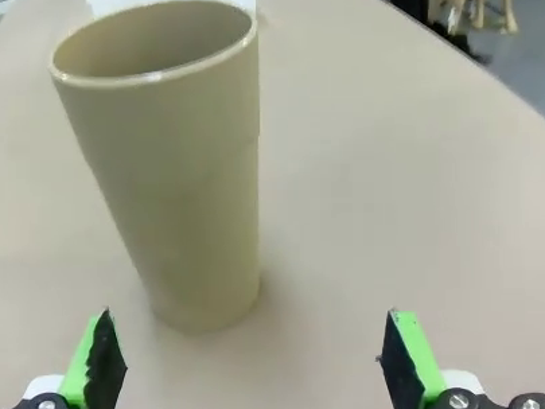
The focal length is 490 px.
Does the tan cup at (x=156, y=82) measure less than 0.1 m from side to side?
Yes.
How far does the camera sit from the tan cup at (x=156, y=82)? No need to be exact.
About 16 cm.
